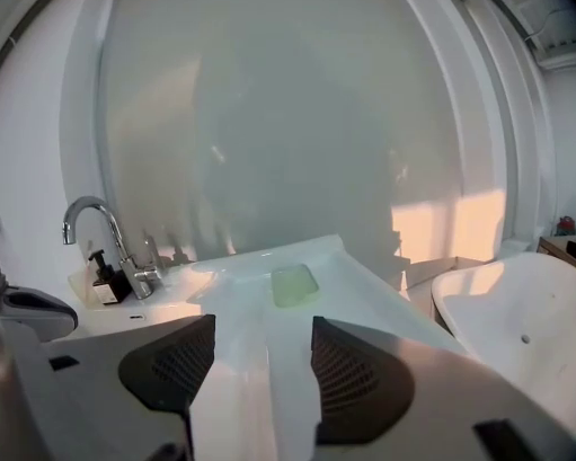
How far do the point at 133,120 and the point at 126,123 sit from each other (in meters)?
0.031

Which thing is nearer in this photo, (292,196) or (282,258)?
(282,258)

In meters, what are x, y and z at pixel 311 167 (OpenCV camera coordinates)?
(0.074, -0.193, 0.507)

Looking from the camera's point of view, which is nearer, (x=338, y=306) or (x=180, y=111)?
(x=338, y=306)

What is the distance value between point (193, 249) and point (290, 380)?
0.476 m

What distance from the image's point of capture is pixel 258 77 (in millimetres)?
422

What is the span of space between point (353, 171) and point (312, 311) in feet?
1.494

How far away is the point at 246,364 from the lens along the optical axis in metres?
0.191

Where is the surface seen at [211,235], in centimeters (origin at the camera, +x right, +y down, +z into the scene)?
(-24.0, 1.4, 50.0)

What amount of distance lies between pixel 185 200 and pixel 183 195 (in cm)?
1.6

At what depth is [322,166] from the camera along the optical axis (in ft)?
1.677

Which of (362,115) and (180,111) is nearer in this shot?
(180,111)

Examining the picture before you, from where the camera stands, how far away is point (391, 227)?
0.596 meters

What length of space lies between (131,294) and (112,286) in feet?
0.188

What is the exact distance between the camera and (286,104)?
1.492 ft

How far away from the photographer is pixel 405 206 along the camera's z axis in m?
0.589

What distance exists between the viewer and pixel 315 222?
54.4 cm

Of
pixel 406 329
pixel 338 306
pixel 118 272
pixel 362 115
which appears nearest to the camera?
pixel 406 329

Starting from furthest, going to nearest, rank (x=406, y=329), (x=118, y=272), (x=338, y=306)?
(x=118, y=272) → (x=338, y=306) → (x=406, y=329)

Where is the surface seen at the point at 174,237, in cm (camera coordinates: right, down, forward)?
(-37.0, 2.1, 48.1)

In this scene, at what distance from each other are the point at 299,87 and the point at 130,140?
583 millimetres

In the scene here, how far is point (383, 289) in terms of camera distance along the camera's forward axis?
0.865 feet

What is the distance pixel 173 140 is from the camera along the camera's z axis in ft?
1.382
